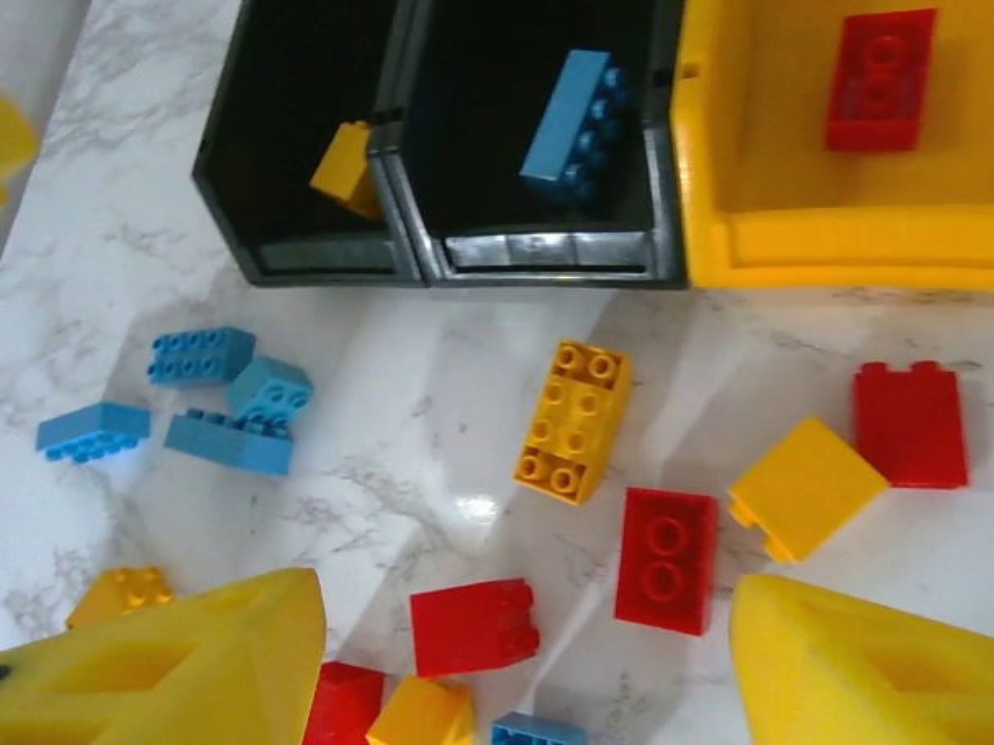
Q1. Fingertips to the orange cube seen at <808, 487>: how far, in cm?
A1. 14.8cm

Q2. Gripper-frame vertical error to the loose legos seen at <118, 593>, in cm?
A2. 18.2cm down

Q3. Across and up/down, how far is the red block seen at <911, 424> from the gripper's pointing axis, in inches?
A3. 5.0in to the right, 1.5in down

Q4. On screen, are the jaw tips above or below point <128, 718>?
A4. Above

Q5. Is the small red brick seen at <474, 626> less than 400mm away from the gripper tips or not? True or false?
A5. True

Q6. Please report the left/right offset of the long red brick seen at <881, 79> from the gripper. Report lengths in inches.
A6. 5.1in to the right

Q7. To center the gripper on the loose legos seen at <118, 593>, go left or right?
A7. Left

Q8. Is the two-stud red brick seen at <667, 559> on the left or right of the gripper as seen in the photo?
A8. Right

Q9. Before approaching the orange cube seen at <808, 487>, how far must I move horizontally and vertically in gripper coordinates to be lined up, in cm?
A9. 9.1cm to the right, 5.4cm down

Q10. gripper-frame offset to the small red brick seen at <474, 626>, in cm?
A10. 2.1cm to the left, 12.5cm down, 11.1cm forward

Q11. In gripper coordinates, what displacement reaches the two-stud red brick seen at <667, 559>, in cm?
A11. 5.0cm to the right, 9.3cm down, 11.3cm forward

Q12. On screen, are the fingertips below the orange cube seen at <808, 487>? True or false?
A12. True

